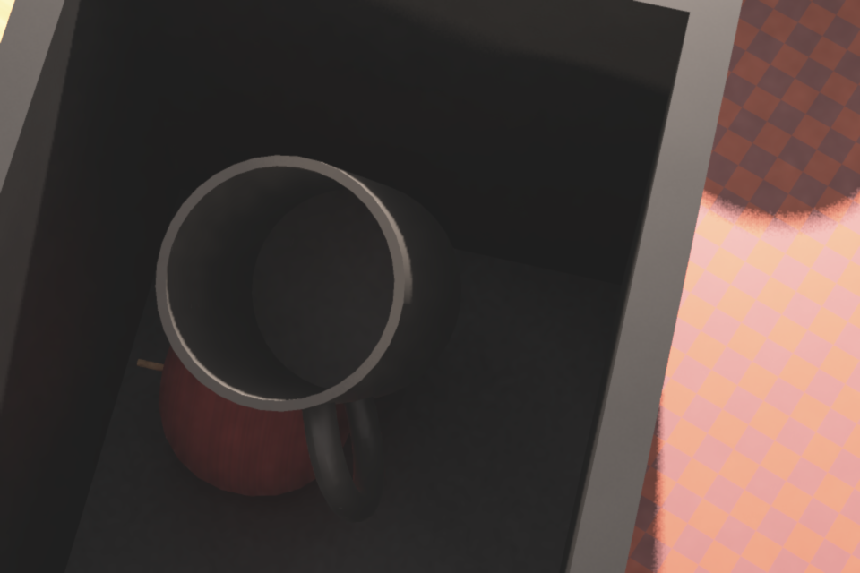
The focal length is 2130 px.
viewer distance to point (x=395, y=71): 68 cm
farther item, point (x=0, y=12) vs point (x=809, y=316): Point (x=0, y=12)
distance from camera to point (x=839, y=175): 82 cm
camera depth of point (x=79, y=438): 74 cm
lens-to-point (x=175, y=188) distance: 81 cm
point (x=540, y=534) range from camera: 77 cm
